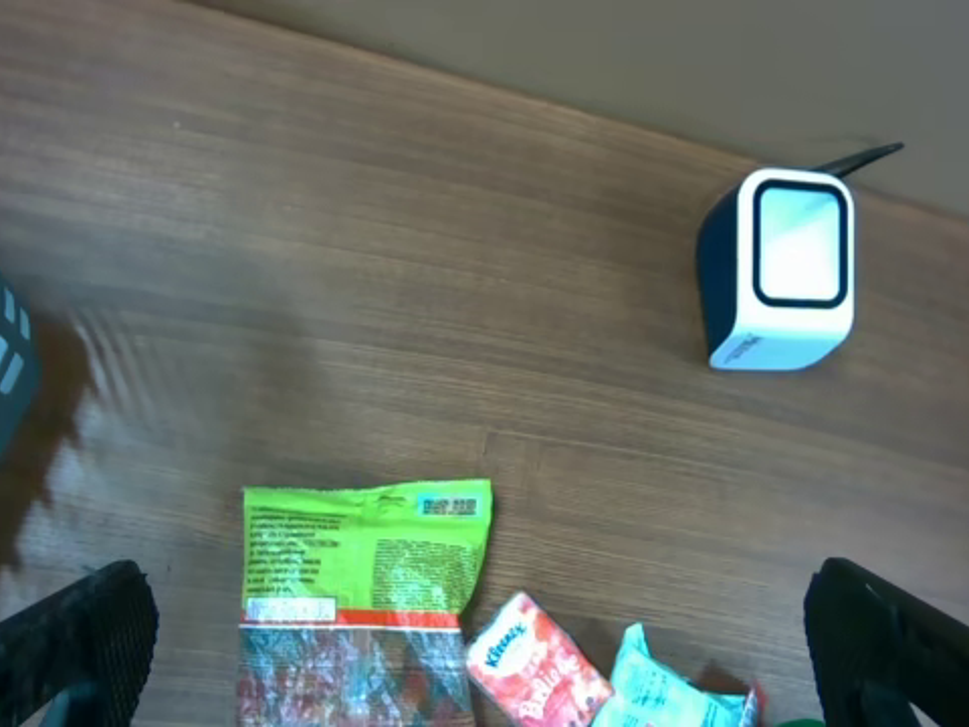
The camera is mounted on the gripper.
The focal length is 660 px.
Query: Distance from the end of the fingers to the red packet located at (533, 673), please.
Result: 29.4 cm
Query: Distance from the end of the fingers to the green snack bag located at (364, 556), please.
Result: 28.6 cm
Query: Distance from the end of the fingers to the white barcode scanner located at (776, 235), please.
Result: 40.4 cm
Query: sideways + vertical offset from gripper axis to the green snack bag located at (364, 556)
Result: 6.6 cm left; 18.3 cm down
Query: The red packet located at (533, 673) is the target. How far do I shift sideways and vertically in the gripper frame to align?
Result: 2.8 cm right; 23.5 cm down
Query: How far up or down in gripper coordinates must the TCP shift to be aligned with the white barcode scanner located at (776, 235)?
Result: 4.0 cm down
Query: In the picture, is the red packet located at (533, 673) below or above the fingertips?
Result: below
